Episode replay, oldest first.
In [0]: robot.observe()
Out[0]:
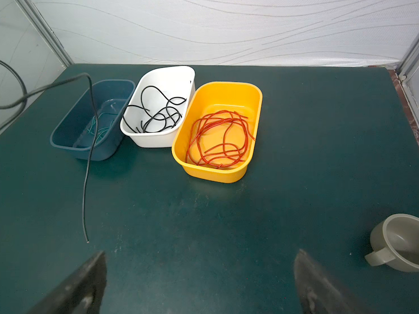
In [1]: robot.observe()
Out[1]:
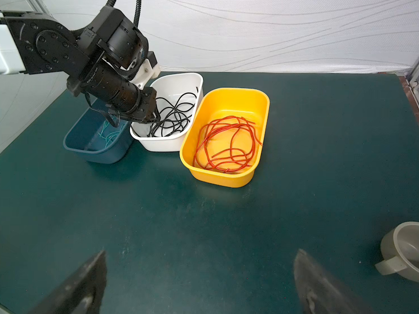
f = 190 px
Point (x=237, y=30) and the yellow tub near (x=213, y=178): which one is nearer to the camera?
yellow tub near (x=213, y=178)
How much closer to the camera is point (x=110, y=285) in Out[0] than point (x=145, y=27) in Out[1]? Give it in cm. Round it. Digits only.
30
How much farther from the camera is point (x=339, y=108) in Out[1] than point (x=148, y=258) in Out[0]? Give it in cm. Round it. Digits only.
15
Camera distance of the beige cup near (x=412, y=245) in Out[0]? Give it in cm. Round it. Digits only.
29
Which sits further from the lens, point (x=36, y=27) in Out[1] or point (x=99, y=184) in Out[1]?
point (x=99, y=184) in Out[1]
